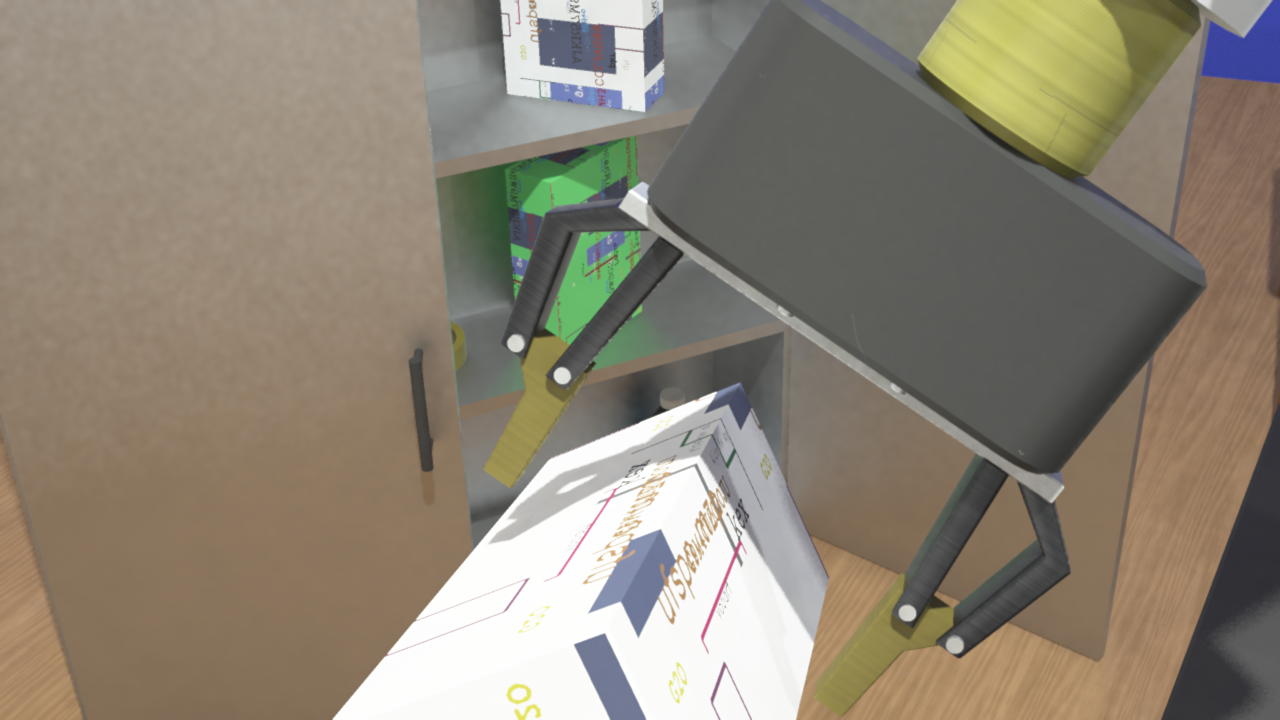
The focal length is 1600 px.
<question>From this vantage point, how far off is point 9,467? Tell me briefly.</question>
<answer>Its depth is about 211.1 centimetres.</answer>
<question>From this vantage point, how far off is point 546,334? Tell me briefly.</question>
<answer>Its depth is about 43.5 centimetres.</answer>
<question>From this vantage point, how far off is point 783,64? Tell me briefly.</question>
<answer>Its depth is about 38.0 centimetres.</answer>
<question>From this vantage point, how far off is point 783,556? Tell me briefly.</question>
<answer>Its depth is about 49.5 centimetres.</answer>
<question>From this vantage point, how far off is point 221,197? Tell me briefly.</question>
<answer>Its depth is about 133.5 centimetres.</answer>
